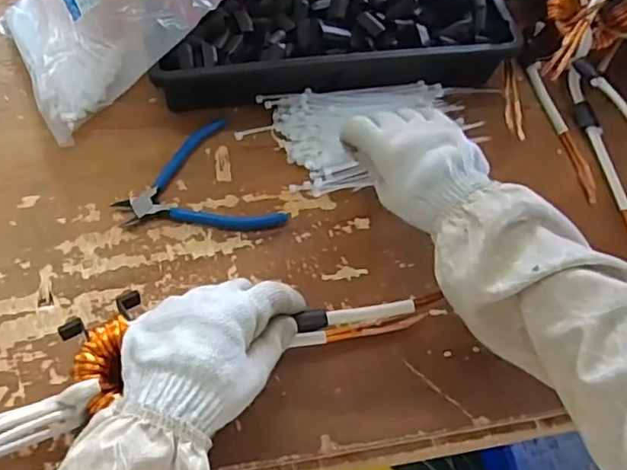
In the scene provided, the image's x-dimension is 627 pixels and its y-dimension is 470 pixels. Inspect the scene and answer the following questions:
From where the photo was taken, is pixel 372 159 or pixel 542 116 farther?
pixel 542 116

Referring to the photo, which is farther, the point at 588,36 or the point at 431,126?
the point at 588,36

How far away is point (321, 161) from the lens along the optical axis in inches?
21.85

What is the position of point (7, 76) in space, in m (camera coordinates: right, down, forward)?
(-0.319, -0.165, 0.576)

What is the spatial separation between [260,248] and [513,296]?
20.5cm

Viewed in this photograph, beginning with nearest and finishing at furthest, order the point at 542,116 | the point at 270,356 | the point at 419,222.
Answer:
the point at 270,356, the point at 419,222, the point at 542,116

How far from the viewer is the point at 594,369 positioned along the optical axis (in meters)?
0.371

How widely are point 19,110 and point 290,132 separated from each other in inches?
10.71

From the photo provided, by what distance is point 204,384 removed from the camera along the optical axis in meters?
0.353

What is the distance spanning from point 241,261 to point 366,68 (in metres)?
0.235

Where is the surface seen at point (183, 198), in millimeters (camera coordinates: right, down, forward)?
(-120, -34, 527)

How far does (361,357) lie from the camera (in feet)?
1.556

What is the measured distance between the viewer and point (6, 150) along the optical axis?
0.529m

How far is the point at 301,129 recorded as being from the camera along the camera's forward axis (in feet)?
1.857

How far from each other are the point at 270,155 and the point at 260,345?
0.224m

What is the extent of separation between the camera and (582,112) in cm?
62.9

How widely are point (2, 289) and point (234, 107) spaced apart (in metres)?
0.275

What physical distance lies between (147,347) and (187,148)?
0.240m

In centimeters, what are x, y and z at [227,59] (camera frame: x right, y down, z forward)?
(-8.3, -16.8, 55.0)

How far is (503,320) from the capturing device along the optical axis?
1.408ft

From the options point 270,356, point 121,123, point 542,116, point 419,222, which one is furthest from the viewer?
point 542,116

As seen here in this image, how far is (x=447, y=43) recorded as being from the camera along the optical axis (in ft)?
1.948

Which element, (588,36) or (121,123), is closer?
(121,123)
